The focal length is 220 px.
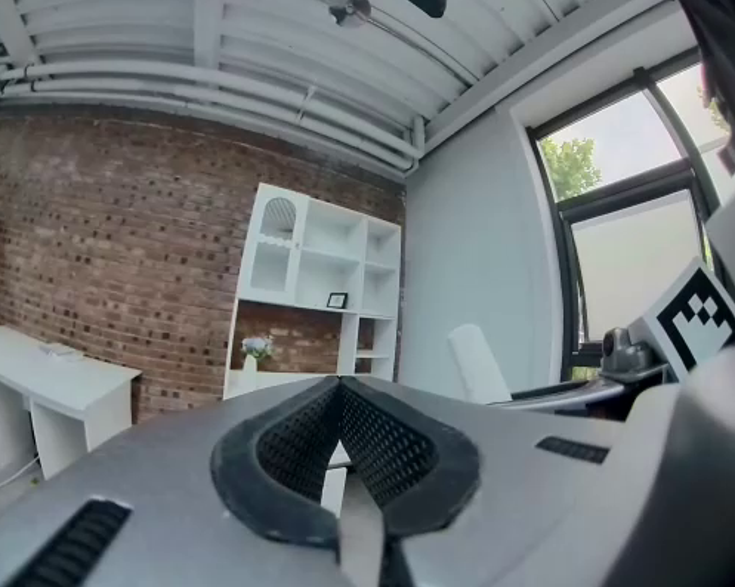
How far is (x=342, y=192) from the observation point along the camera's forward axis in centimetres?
171.1

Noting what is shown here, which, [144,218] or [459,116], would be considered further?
[459,116]

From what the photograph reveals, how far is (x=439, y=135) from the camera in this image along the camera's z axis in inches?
62.01

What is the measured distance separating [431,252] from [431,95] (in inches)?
52.20

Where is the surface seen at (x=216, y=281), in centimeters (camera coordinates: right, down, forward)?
(-92.5, -5.4, 118.8)

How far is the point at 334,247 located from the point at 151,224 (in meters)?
1.251

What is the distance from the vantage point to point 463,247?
5.116 ft

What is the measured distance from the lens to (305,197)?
119.5cm

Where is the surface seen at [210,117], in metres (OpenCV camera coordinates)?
(-1.152, -1.307, 1.107)

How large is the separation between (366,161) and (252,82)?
1.158m

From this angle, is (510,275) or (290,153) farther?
(290,153)

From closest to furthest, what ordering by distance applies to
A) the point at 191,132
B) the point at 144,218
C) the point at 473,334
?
1. the point at 473,334
2. the point at 144,218
3. the point at 191,132

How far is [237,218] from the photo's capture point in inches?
49.76

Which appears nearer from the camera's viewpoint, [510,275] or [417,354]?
[510,275]

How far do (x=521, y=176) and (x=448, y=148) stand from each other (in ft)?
2.571

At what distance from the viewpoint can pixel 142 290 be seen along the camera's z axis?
0.934m

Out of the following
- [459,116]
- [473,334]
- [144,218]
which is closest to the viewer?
[473,334]

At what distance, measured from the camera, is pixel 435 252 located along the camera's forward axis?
5.805 ft

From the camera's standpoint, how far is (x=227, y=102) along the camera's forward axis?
0.975m

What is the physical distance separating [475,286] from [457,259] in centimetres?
24.6

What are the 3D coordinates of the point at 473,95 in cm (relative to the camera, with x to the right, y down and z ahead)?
(86.3, -144.8, 124.1)

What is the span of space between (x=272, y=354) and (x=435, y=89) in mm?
2319

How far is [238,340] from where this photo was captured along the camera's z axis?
1.242 m
